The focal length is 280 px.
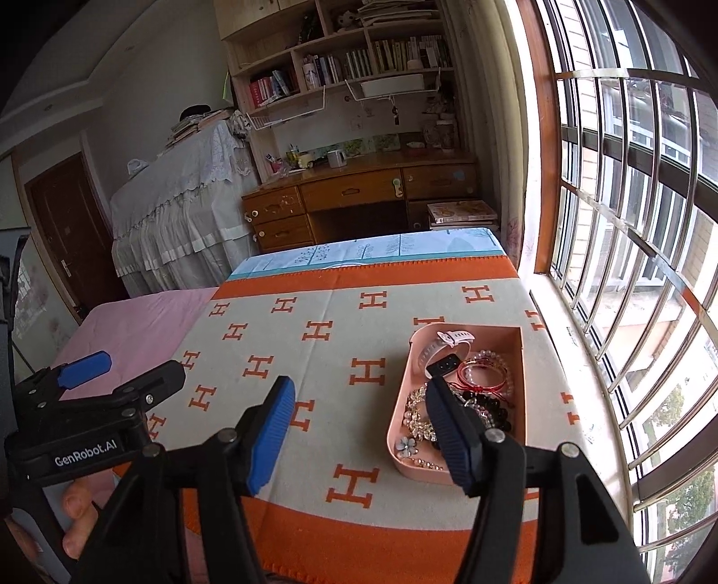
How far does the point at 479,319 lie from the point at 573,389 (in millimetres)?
502

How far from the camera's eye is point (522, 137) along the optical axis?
53.3cm

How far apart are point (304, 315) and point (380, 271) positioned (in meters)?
0.17

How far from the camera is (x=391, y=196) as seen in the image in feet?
3.86

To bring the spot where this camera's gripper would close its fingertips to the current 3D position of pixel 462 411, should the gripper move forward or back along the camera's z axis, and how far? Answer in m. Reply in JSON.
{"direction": "back", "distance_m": 0.040}

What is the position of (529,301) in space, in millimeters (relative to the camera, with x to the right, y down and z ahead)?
(271, -13, 380)

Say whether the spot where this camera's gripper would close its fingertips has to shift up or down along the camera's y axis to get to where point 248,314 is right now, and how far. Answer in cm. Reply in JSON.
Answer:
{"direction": "up", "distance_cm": 2.7}

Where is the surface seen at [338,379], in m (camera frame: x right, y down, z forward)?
(-0.029, 0.091, 0.351)

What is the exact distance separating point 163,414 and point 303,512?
0.30 m

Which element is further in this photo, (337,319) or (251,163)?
(251,163)

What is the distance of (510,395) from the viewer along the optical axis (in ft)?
0.85

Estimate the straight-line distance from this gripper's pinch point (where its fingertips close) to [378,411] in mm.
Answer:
193

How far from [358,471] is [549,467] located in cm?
23.1

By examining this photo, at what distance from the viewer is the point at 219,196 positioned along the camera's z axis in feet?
4.23

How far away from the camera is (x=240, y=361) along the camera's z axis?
417 mm

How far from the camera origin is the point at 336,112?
137.4cm

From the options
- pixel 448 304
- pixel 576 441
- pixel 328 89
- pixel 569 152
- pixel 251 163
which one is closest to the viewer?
pixel 576 441

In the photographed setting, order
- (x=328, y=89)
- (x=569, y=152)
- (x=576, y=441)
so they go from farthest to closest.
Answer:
1. (x=328, y=89)
2. (x=569, y=152)
3. (x=576, y=441)

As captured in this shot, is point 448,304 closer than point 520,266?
Yes

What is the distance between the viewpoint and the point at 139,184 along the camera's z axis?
1421 millimetres

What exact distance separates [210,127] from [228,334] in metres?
1.46

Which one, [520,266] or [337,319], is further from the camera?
[520,266]

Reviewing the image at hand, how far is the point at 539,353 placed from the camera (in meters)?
0.30

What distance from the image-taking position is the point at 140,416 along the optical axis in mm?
81

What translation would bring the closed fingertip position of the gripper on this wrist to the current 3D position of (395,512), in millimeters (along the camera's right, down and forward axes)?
(33, 156, 78)

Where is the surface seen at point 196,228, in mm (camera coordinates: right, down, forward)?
(-955, -471, 1349)

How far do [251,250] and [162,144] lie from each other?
1.17 metres
